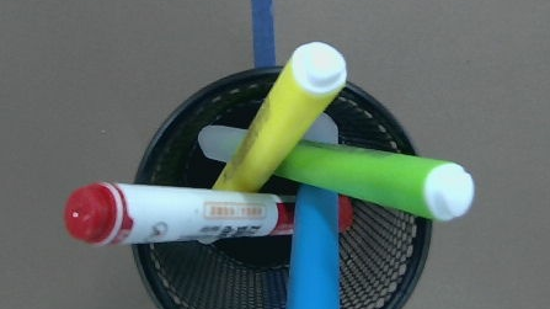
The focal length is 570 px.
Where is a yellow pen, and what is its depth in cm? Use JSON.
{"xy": [311, 76], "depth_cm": 14.6}
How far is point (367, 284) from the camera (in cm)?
19.0
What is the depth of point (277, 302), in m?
0.215
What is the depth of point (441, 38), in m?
0.265
